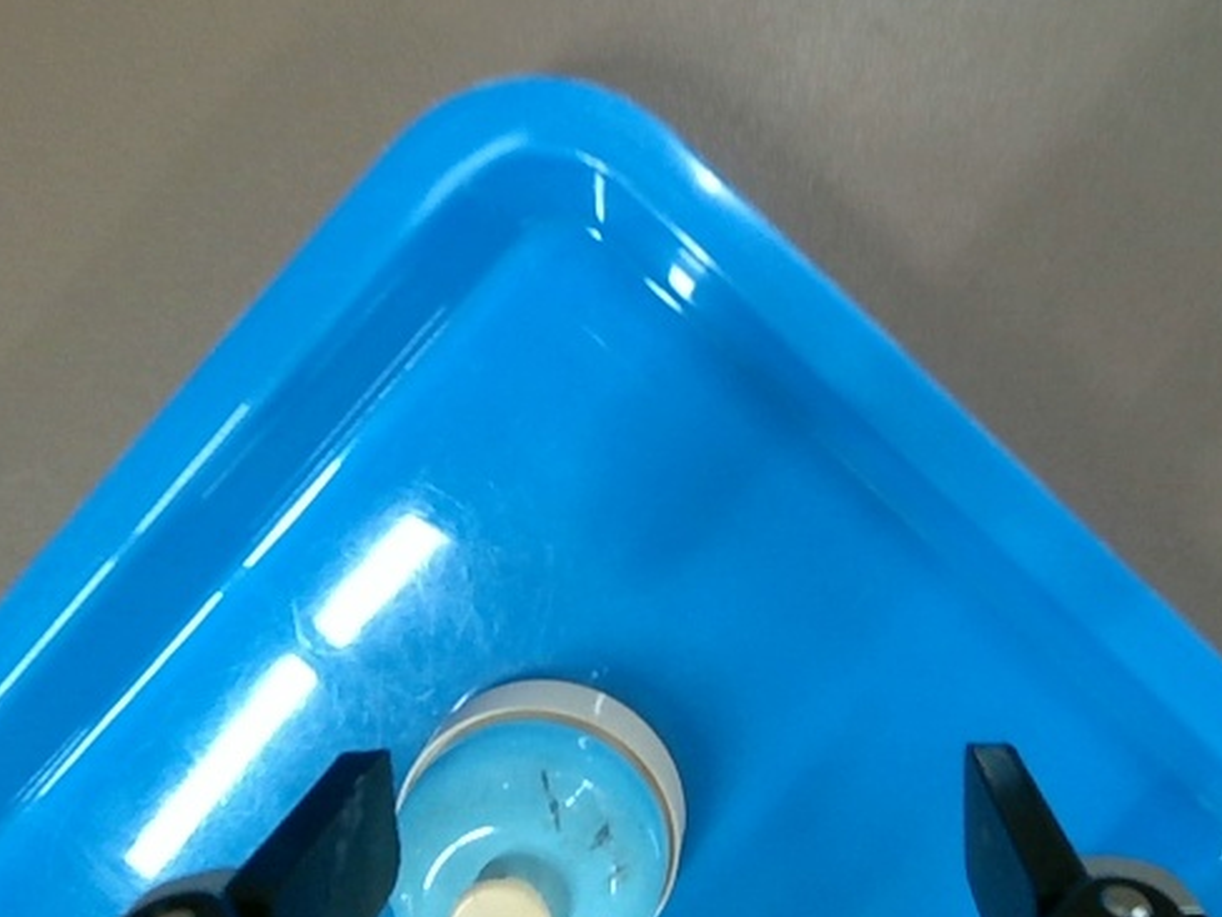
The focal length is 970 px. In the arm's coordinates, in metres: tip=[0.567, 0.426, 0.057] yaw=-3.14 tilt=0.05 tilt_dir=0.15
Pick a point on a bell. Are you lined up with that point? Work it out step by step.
Bell: pixel (537, 840)
Spot straight below the gripper: (703, 639)
Error right in the image ≈ -0.031 m
Error up in the image ≈ -0.029 m
Image right, in the arm's axes = (cos(yaw), sin(yaw)) = (cos(-3.14), sin(-3.14)) = (-1.000, -0.002)
Image up, in the arm's axes = (-sin(yaw), cos(yaw)) = (0.002, -1.000)
Move = error right * image right + error up * image up = -0.031 * (-1.000, -0.002) + (-0.029) * (0.002, -1.000) = (0.031, 0.029) m
Target = tip + move = (0.567, 0.426) + (0.031, 0.029) = (0.598, 0.455) m
Length of the move = sqrt(0.031^2 + 0.029^2) = 0.042 m
Lined up (within 0.02 m)? 0.042 >= 0.02, so no
